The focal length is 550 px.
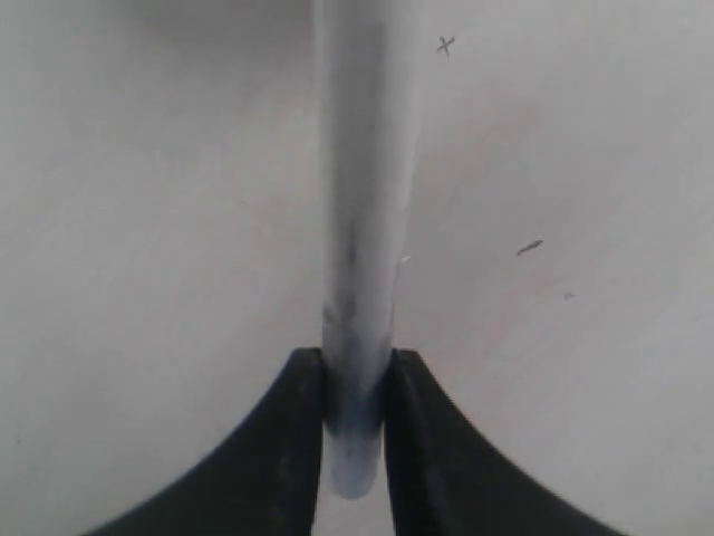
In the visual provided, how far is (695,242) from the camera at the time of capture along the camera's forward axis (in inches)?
10.62

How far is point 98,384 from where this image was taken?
310mm

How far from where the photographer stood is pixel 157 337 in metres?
0.301

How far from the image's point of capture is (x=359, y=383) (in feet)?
0.374

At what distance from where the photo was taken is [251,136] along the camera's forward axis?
0.274 metres

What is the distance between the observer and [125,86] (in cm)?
27.2

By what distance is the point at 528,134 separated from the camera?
26.4 cm

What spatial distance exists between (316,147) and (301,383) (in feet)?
0.624

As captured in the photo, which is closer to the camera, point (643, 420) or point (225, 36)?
point (225, 36)

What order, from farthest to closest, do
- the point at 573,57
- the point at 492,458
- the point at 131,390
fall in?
1. the point at 131,390
2. the point at 573,57
3. the point at 492,458

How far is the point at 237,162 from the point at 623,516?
11.11 inches

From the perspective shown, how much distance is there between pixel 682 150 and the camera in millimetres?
261

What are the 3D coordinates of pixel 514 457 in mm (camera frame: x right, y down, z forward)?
(87, 117, 301)

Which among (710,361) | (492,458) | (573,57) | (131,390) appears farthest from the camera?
(131,390)

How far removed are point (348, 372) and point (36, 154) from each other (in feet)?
0.804

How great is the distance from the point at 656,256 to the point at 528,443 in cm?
11.9

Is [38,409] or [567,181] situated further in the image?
[38,409]

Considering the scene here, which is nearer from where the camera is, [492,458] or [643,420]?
[492,458]

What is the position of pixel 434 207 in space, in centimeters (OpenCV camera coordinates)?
(4.0, -1.8, 27.5)

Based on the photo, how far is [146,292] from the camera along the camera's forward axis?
0.971ft

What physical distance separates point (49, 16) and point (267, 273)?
0.162 m

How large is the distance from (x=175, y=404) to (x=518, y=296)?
0.197m

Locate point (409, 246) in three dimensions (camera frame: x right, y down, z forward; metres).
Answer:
(0.028, 0.002, 0.281)
